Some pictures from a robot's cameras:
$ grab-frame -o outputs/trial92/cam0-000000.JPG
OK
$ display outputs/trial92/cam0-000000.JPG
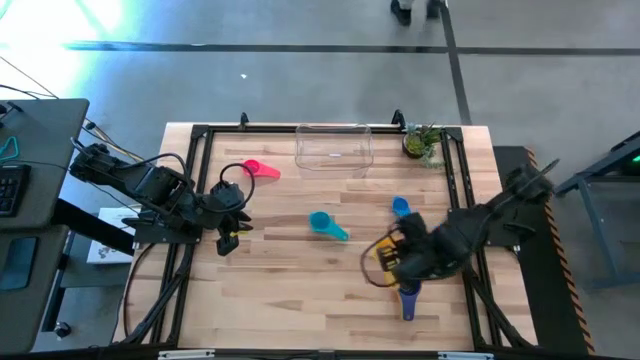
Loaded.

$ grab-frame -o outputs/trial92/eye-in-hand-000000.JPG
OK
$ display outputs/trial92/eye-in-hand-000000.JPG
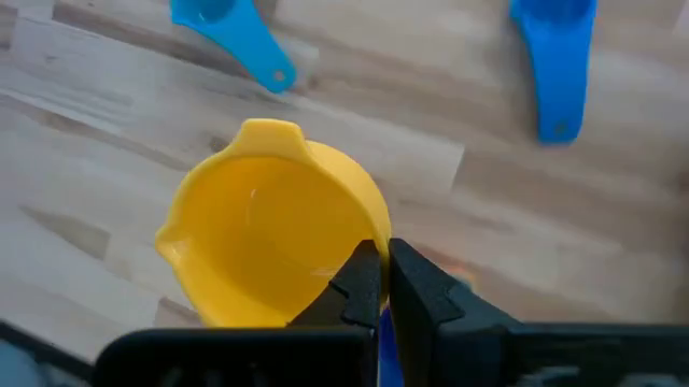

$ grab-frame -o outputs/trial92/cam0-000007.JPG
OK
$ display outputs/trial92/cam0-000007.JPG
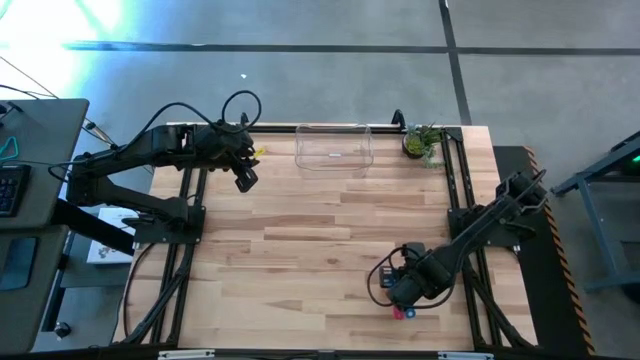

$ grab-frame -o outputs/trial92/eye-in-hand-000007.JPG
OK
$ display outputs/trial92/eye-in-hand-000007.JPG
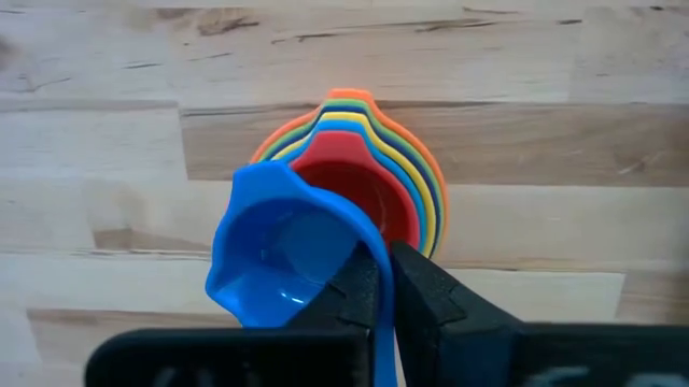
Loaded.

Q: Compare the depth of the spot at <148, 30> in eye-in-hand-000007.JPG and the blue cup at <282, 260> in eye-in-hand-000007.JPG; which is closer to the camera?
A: The blue cup at <282, 260> in eye-in-hand-000007.JPG.
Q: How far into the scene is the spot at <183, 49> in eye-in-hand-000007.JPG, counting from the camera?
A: 17.8 cm.
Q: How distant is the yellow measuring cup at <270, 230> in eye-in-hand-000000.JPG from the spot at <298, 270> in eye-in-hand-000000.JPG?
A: 2.0 cm.
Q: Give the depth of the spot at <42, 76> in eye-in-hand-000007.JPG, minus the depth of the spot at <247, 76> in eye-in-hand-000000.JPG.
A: -13.2 cm.
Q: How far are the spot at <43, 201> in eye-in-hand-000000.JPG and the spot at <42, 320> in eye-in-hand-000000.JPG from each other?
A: 12.5 cm.
